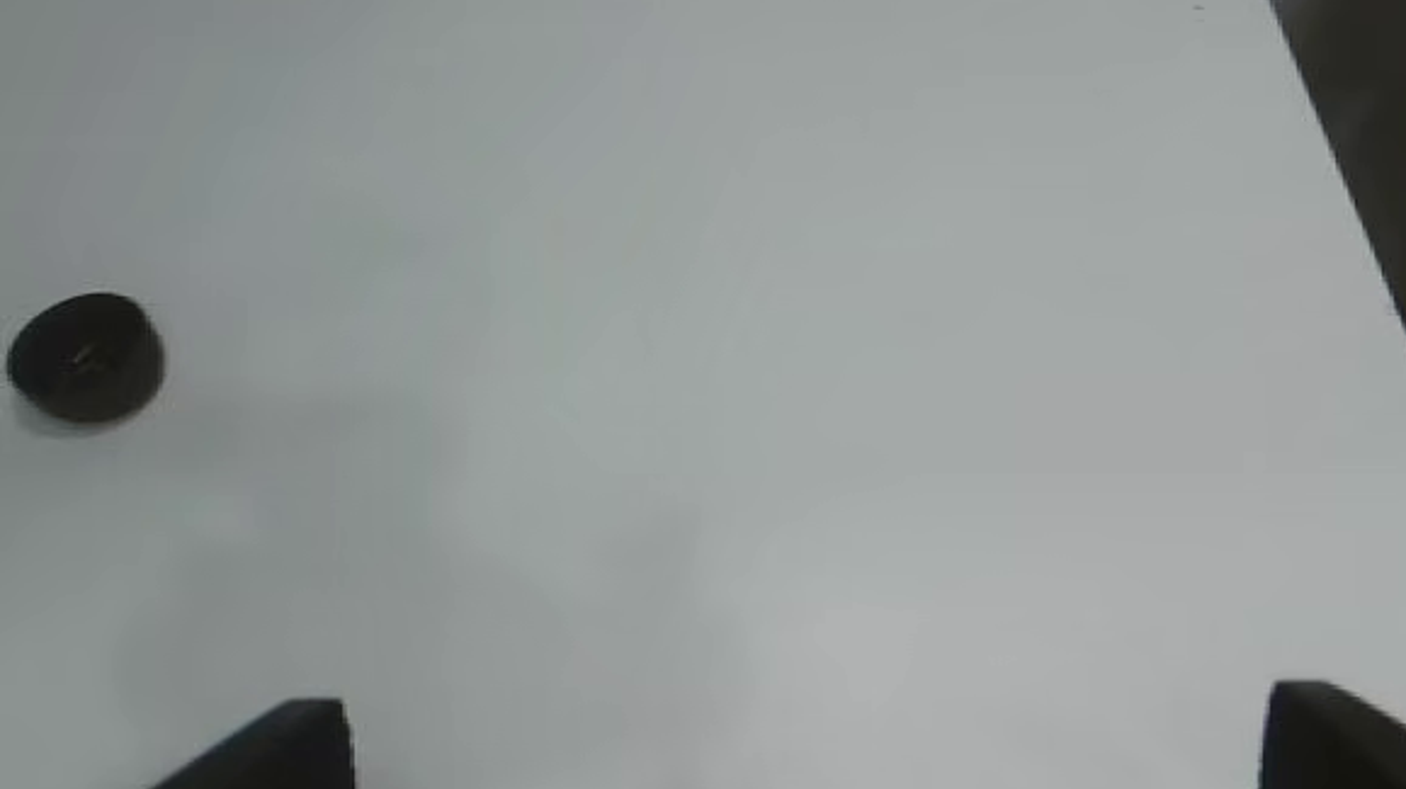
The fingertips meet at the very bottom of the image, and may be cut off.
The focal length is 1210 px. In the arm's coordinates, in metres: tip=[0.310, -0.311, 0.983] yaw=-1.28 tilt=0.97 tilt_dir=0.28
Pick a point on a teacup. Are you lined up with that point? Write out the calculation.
Teacup: pixel (86, 355)
Where the gripper would land if it went straight down: below the image
Error right in the image ≈ -0.225 m
Error up in the image ≈ 0.222 m
Image right, in the arm's axes = (cos(yaw), sin(yaw)) = (cos(-1.28), sin(-1.28)) = (0.287, -0.958)
Image up, in the arm's axes = (-sin(yaw), cos(yaw)) = (0.958, 0.287)
Move = error right · image right + error up · image up = -0.225 · (0.287, -0.958) + 0.222 · (0.958, 0.287) = (0.148, 0.279) m
Target = tip + move = (0.310, -0.311) + (0.148, 0.279) = (0.458, -0.032) m
Distance to move = √(0.148² + 0.279²) = 0.316 m
Lined up (within 0.02 m)? 0.316 ≥ 0.02, so no
